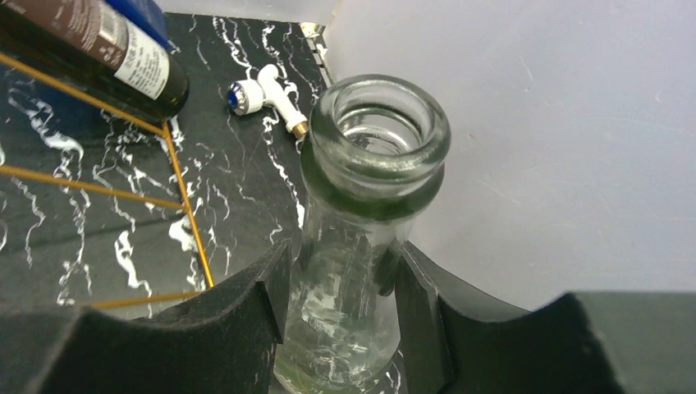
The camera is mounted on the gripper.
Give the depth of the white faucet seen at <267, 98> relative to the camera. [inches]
17.2 in

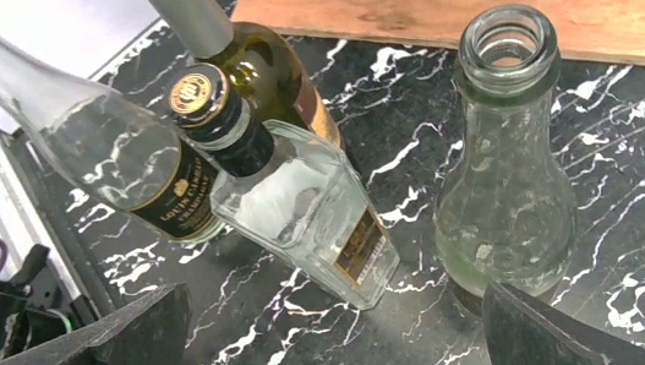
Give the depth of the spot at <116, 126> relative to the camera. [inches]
15.3 in

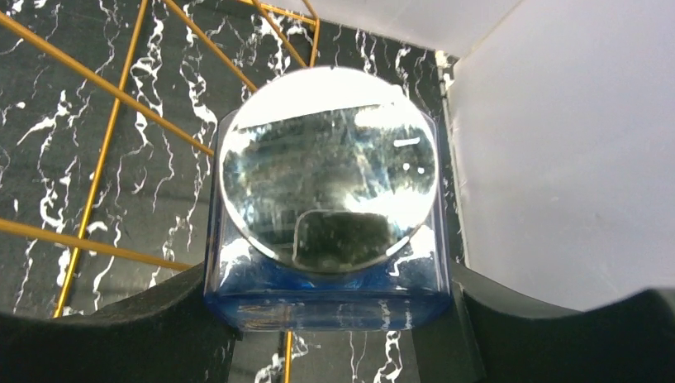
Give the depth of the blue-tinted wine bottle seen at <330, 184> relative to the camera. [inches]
3.1 in

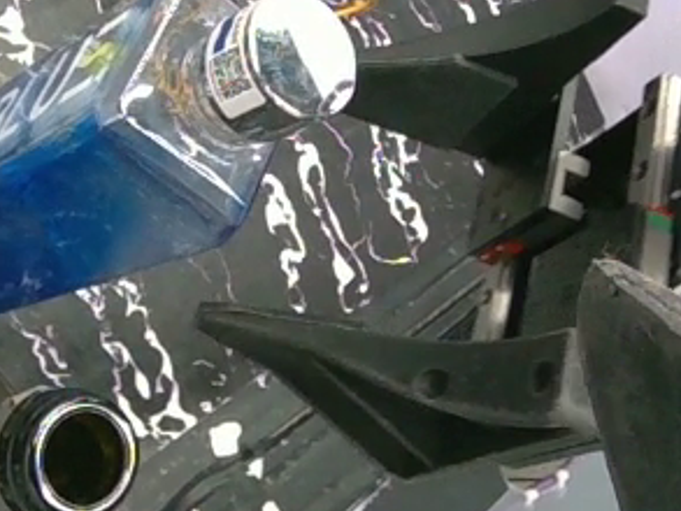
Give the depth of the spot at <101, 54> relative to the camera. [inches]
10.6 in

